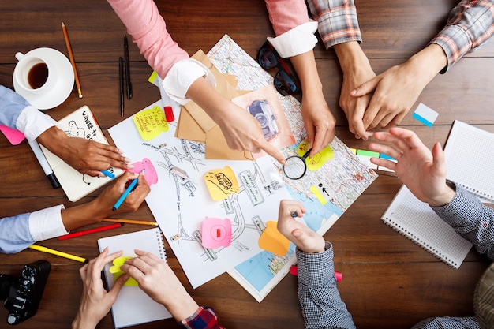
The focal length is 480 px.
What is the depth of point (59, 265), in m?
1.082
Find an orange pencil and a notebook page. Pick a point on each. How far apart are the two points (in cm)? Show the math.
Orange pencil: pixel (72, 58), depth ≈ 111.7 cm
Notebook page: pixel (425, 228), depth ≈ 105.5 cm
Difference across the image ≈ 88.2 cm
Depth difference = 111.7 - 105.5 = 6.2 cm
Total distance = √(difference across the image² + depth difference²) = √(88.2² + 6.2²) = 88.4 cm
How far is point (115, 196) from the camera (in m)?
1.052
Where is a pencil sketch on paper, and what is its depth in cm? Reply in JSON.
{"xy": [197, 200], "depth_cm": 107.5}
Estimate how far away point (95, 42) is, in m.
1.128
